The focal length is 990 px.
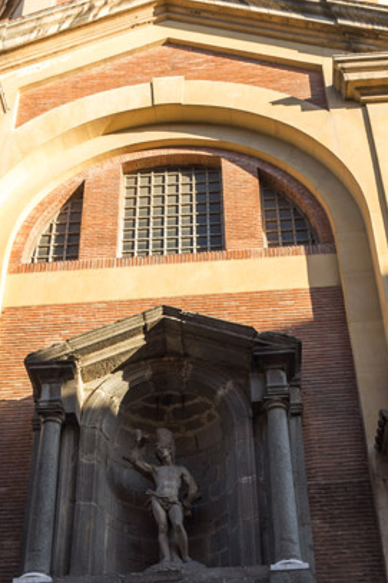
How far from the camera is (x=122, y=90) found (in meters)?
17.3

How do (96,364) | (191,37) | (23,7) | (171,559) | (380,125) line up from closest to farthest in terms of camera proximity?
(171,559)
(96,364)
(380,125)
(191,37)
(23,7)

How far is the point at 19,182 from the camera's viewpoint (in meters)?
16.0

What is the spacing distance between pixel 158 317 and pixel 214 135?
208 inches

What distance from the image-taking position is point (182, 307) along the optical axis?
13.7 meters

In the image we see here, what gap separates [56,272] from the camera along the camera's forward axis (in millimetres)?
14489

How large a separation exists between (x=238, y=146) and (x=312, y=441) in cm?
625

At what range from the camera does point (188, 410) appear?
41.1 ft

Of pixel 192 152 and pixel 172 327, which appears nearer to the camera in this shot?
pixel 172 327

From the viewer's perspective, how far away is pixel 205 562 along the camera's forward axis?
10.9 m

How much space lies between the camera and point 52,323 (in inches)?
542

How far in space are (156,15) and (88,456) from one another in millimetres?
10120

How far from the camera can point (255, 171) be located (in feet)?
52.9

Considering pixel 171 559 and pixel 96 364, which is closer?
pixel 171 559

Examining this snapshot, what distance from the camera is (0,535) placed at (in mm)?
11227

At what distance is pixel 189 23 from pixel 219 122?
8.66 feet

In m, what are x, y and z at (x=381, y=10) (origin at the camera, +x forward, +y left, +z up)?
(17.09, -3.11, 4.59)

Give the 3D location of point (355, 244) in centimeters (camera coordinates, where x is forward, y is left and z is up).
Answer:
(1427, -231, 66)

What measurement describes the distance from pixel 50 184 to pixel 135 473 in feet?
20.0

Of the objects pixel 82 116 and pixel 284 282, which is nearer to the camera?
pixel 284 282

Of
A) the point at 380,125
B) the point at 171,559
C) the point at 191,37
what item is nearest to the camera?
the point at 171,559

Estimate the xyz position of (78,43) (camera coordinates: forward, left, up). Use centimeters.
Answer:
(1822, 204, 431)

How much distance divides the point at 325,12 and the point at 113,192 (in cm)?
489
